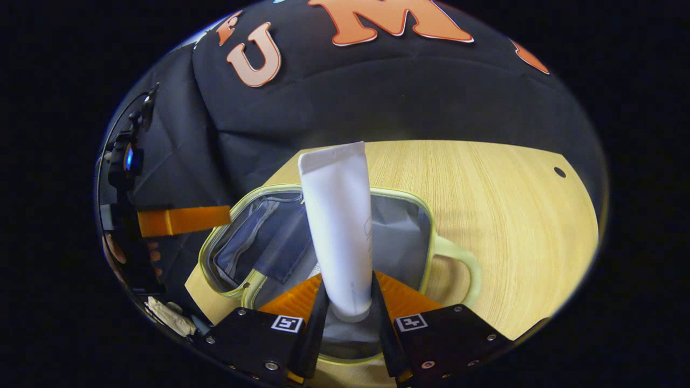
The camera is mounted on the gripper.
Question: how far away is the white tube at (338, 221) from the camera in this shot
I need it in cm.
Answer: About 9 centimetres.

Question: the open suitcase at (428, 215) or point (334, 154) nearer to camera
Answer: Point (334, 154).

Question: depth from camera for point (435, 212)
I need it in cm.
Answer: About 29 centimetres.

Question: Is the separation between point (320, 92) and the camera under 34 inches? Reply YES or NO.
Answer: YES.

